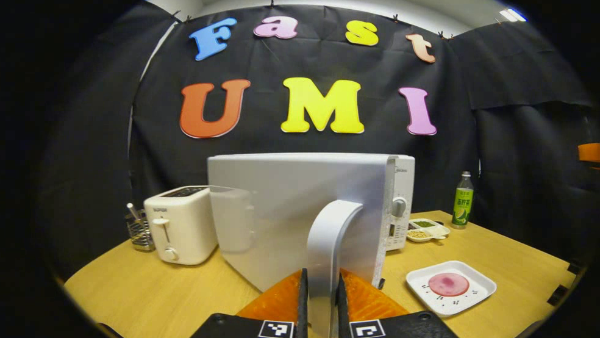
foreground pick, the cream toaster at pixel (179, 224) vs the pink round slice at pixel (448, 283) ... The pink round slice.
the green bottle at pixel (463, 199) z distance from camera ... 16.9 in.
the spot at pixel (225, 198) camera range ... 10.0 in.
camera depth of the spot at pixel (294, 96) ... 30.2 in.
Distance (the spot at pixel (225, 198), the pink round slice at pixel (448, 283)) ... 15.8 in.
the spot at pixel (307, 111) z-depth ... 30.3 in.
